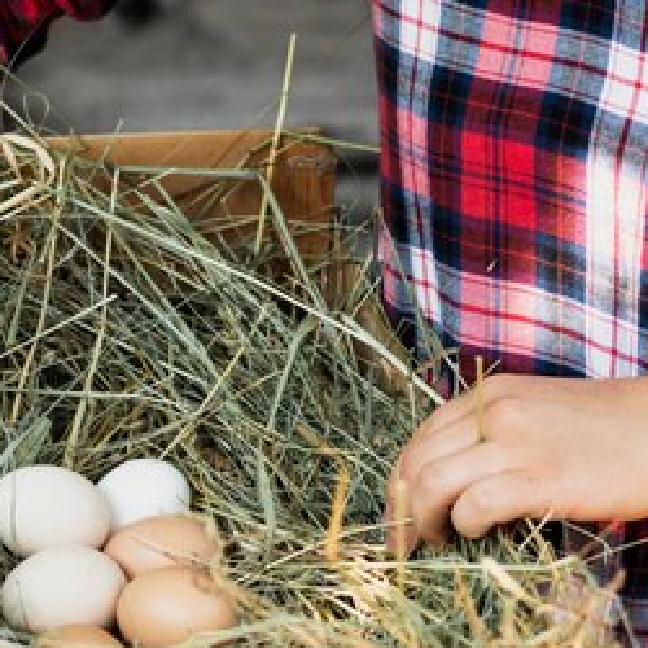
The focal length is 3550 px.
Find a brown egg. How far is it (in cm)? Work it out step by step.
Location: (162, 545)
Edge pixels: (102, 550), (216, 540)
Apparent span = sqrt((216 - 102)^2 + (550 - 540)^2) = 114 px
Actual span: about 5.6 cm
Distance = focal length * actual span / apparent span = 3550 * 5.6 / 114 = 174.4 cm
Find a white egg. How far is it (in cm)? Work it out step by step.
Location: (63, 589)
Edge pixels: (1, 600), (123, 579)
Apparent span = sqrt((123 - 1)^2 + (600 - 579)^2) = 124 px
Actual span: about 5.8 cm
Distance = focal length * actual span / apparent span = 3550 * 5.8 / 124 = 166.0 cm
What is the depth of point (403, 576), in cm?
162.7
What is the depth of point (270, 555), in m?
1.720
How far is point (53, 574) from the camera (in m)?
1.670
